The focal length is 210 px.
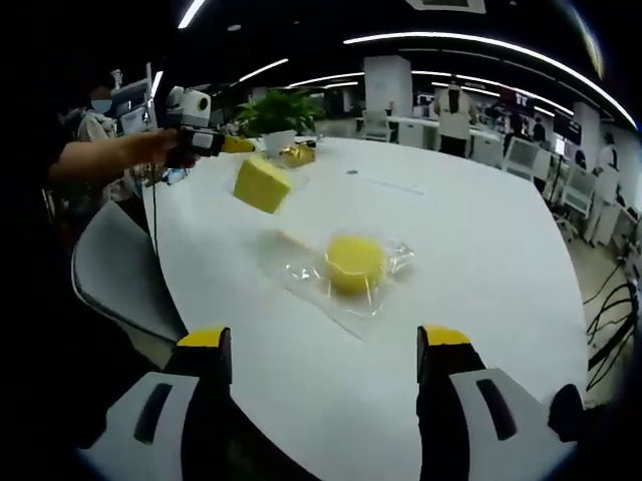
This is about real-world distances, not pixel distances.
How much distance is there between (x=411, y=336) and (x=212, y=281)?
0.982 feet

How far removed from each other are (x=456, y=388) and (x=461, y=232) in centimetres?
37.6

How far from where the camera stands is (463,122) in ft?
5.978

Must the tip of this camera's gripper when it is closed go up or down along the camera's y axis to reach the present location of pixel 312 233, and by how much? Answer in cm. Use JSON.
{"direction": "up", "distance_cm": 6.1}

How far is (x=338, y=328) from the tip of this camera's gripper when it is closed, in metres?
0.111

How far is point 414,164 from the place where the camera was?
71.3cm

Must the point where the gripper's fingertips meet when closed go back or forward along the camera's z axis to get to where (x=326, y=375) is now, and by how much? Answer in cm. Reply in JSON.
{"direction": "forward", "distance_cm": 5.3}

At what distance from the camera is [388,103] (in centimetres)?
440.1

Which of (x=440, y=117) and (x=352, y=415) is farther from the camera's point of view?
(x=440, y=117)

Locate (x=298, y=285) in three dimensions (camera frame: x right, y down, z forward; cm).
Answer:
(-3.4, 6.7, 28.9)

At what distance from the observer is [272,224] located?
1.411ft

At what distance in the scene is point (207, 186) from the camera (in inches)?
28.55

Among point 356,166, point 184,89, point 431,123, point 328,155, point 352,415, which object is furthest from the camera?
point 431,123

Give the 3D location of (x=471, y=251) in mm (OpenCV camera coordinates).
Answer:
(261, 24, 304)

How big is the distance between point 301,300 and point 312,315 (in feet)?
0.094

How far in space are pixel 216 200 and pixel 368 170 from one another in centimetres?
49.8

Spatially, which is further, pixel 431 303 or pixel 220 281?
pixel 220 281

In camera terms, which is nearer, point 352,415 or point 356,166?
point 352,415

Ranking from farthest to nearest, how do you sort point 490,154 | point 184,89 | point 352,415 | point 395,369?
point 490,154
point 184,89
point 395,369
point 352,415

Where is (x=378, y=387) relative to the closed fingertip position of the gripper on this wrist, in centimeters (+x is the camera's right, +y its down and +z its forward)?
(4.3, 9.0, 3.5)

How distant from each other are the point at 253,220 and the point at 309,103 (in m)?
0.686

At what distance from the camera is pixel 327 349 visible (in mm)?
206

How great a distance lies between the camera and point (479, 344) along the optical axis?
17.2cm

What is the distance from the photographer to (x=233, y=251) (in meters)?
0.368

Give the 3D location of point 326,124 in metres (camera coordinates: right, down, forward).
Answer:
(0.103, -3.122, 5.300)

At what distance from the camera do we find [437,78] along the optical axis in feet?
13.236

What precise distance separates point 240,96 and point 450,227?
20.463 ft
